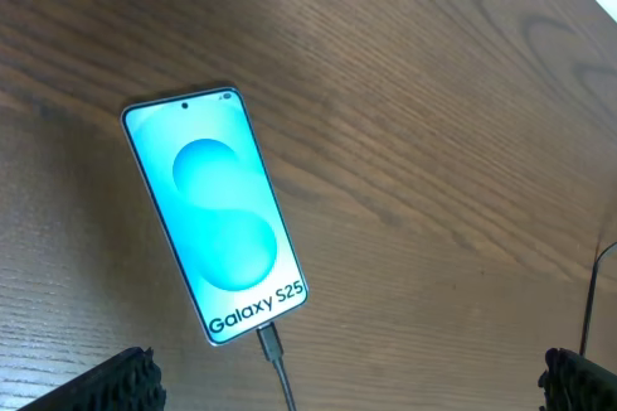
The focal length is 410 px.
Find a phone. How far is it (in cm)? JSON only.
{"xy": [188, 131], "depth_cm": 23.7}
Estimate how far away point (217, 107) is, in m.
0.25
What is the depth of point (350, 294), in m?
0.31
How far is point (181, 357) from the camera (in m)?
0.24
